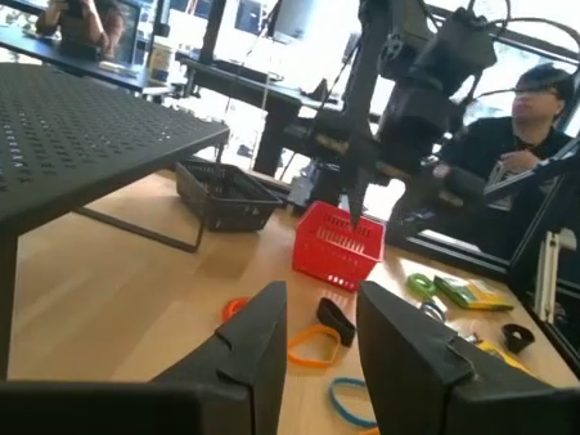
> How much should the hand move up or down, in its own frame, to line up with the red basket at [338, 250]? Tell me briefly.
It's 14.3 centimetres down in the gripper's frame.
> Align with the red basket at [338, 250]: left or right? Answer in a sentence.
Relative to my fingers, the red basket at [338, 250] is on my right.
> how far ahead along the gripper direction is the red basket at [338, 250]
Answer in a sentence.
The gripper's remaining advance to be level with the red basket at [338, 250] is 37.4 centimetres.
